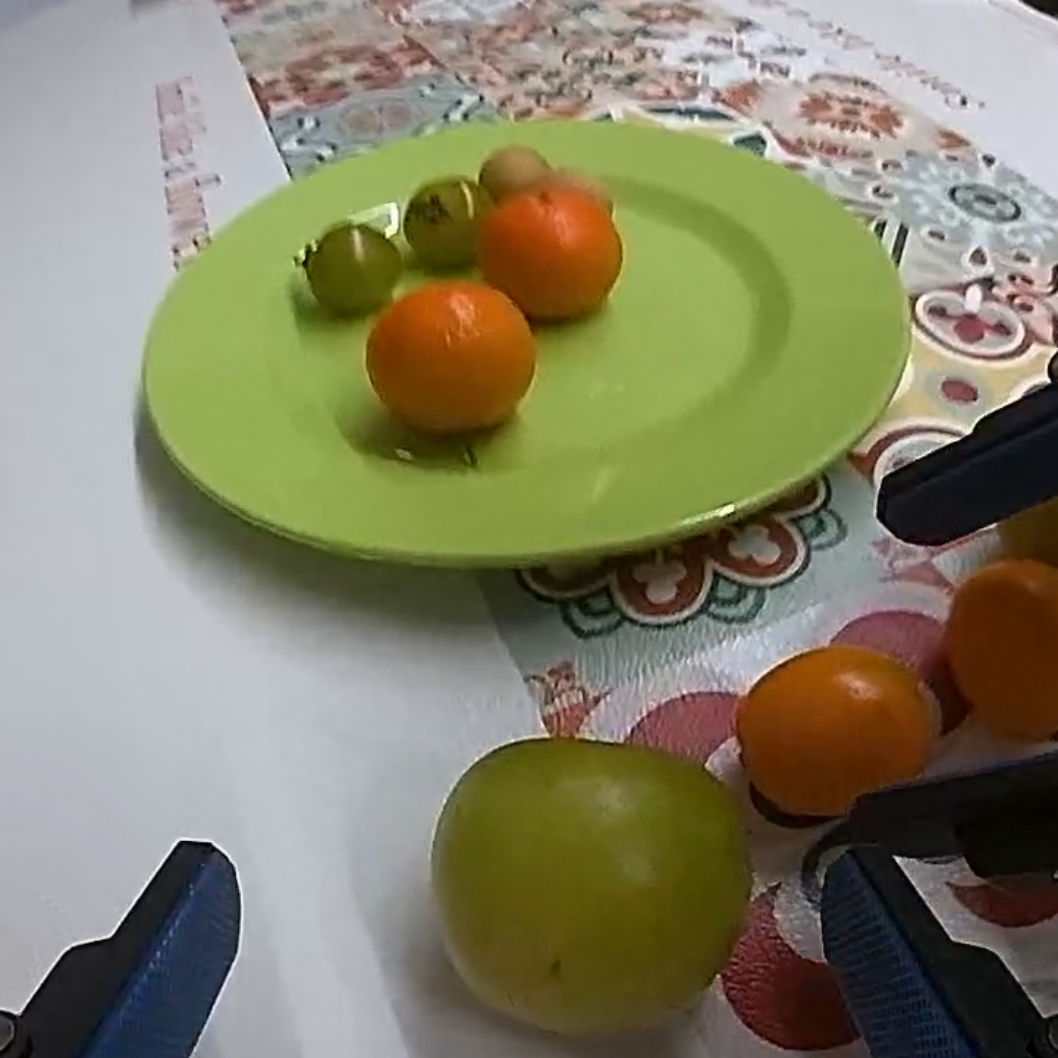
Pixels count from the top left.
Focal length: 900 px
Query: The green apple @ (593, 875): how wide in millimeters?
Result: about 46 mm
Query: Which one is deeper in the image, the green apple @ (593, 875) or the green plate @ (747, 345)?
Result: the green plate
